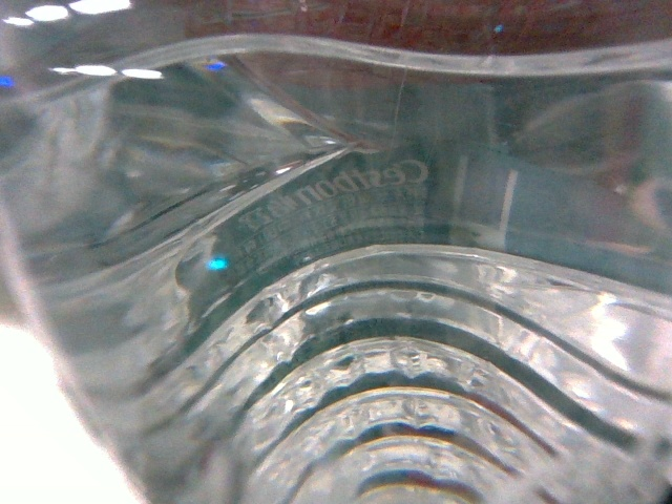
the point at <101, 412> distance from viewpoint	209mm
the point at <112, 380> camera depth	206mm
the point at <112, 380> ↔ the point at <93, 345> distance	21mm
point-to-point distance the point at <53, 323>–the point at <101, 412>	51mm
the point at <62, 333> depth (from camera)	212mm
